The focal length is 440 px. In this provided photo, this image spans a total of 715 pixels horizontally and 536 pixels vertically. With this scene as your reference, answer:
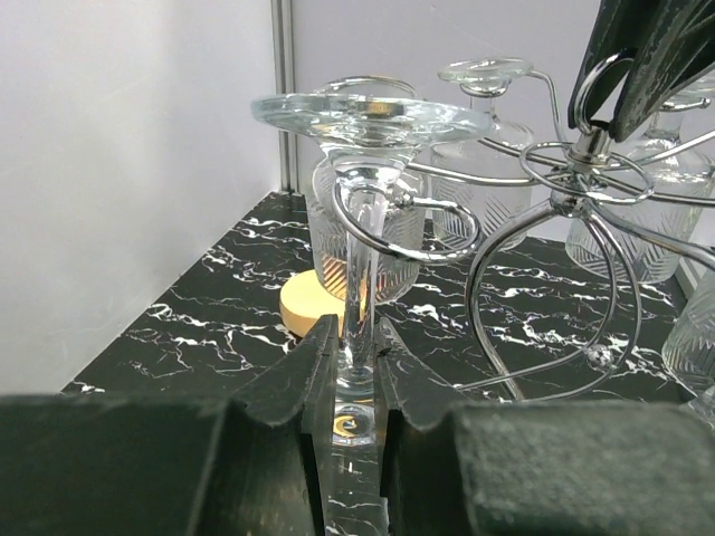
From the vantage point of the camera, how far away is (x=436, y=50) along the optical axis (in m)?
0.725

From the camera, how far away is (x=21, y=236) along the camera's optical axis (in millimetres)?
391

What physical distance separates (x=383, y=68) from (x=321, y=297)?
45.1cm

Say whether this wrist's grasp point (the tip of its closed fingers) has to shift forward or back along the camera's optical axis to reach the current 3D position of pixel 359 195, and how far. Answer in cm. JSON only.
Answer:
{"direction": "back", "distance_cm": 3.0}

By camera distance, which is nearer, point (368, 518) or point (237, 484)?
point (237, 484)

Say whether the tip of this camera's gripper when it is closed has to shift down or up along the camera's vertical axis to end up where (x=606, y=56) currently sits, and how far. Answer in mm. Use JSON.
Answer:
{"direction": "up", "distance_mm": 104}

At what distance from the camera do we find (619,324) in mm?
593

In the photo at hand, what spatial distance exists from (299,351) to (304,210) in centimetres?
72.9

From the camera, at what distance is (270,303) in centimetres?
60.0

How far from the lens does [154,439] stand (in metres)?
0.032

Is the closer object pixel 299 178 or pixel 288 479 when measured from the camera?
pixel 288 479

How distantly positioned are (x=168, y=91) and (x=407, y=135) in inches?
20.45

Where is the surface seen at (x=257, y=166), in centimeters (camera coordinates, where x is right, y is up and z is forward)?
(-18.8, 19.4, 80.5)

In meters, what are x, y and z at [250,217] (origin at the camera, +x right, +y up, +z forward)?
(-0.197, 0.100, 0.791)

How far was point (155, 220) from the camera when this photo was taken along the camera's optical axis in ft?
1.848

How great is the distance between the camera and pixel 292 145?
876 millimetres

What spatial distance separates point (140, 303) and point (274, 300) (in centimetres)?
17.3

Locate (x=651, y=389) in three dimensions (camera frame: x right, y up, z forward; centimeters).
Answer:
(34.2, -13.7, 50.4)

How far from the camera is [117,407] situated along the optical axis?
0.110ft

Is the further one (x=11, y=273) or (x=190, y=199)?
(x=190, y=199)

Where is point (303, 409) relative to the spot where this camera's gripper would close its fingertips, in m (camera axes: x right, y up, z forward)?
(-0.007, -0.004, -0.076)

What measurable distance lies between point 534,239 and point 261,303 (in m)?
0.485

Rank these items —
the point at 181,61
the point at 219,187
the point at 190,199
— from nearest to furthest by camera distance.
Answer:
the point at 181,61 → the point at 190,199 → the point at 219,187

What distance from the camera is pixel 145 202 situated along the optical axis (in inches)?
21.19

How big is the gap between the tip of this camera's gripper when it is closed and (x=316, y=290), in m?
0.418

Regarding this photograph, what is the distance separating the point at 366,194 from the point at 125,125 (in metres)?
0.470

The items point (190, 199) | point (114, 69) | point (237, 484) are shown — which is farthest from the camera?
point (190, 199)
